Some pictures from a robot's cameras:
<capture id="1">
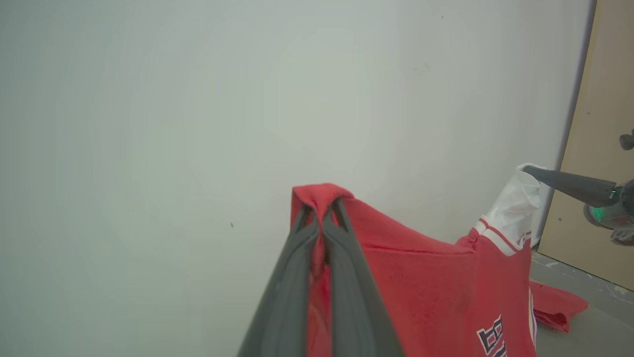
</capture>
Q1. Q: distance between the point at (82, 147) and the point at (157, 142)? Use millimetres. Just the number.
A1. 85

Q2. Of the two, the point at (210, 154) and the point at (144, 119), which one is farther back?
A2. point at (210, 154)

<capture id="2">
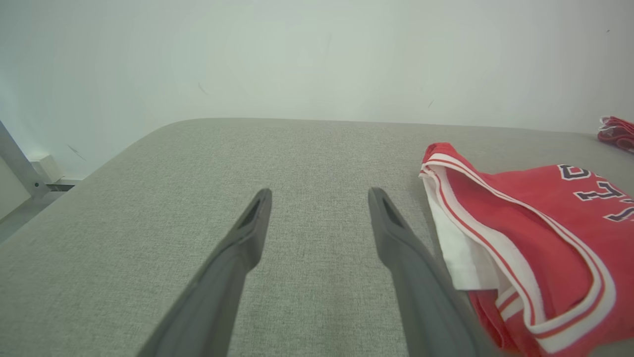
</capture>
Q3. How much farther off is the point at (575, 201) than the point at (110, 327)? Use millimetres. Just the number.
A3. 47

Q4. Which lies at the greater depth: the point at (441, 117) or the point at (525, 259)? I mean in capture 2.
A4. point at (441, 117)

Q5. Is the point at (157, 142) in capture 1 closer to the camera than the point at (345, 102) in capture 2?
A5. yes

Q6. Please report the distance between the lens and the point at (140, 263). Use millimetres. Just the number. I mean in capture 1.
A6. 354

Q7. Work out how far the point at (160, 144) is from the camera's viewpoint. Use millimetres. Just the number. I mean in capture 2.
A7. 389

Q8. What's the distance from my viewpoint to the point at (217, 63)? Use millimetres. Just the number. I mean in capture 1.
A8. 343

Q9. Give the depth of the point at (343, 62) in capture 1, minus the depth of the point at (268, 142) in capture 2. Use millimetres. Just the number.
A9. 70

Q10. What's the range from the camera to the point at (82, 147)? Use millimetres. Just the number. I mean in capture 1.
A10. 289

